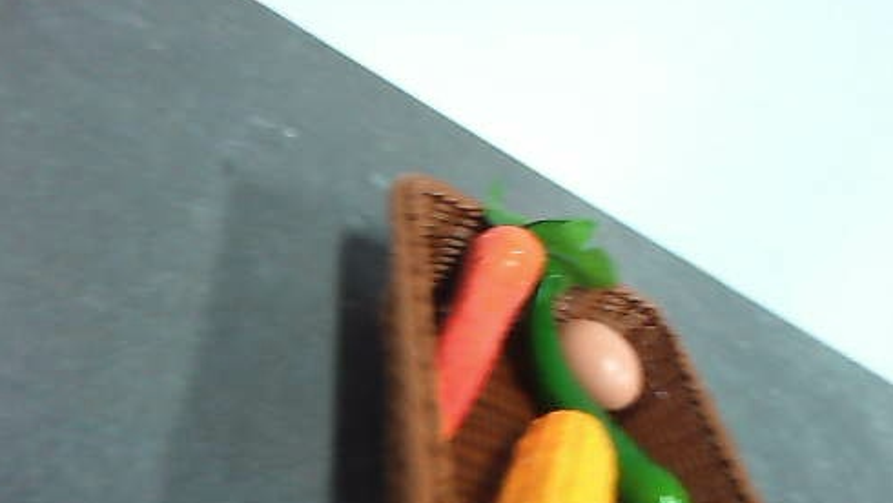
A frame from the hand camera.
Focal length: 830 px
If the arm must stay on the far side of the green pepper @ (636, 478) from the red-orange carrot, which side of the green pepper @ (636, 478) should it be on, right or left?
right
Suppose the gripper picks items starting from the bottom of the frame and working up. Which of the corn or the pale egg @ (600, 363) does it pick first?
the corn
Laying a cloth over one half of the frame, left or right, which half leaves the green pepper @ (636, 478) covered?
right
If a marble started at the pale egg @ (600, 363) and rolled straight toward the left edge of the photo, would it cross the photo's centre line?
yes
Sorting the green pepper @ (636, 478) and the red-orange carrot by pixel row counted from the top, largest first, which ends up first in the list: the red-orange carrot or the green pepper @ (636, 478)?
the green pepper
